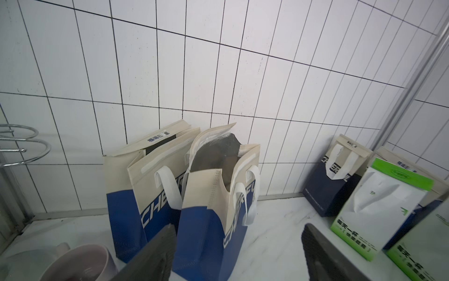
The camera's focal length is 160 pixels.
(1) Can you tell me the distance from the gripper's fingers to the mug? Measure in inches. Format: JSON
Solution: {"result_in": 14.4}
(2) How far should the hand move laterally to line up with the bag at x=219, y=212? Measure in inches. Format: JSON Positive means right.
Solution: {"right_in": -0.9}
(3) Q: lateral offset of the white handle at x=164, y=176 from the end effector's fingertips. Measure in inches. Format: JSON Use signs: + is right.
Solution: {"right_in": -4.8}
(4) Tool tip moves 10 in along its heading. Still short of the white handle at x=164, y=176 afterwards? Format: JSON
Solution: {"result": false}
